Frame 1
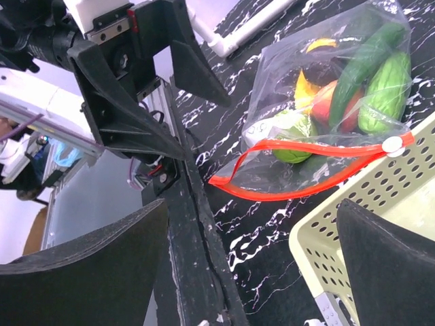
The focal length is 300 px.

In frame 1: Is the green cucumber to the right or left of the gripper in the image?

Right.

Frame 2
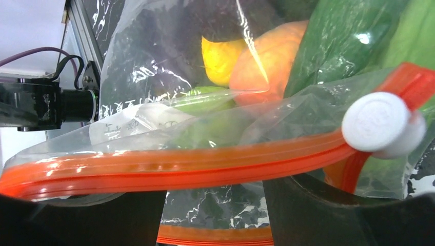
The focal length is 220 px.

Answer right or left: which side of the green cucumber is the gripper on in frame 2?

Left.

